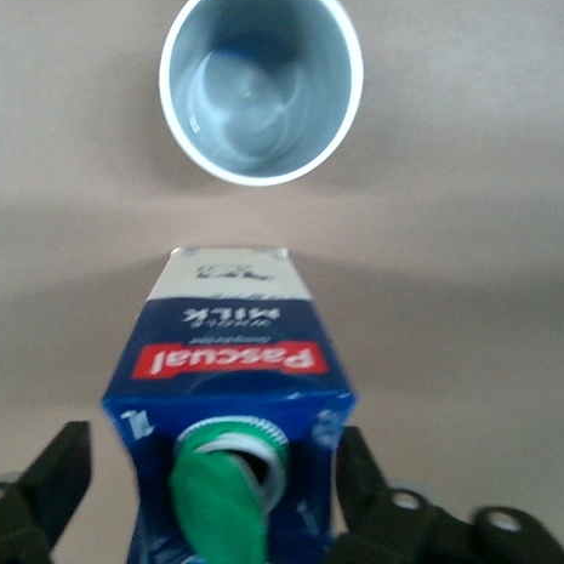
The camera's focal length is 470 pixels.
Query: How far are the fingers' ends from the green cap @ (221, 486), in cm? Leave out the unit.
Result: 4.9
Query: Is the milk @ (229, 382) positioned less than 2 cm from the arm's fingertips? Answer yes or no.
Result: no
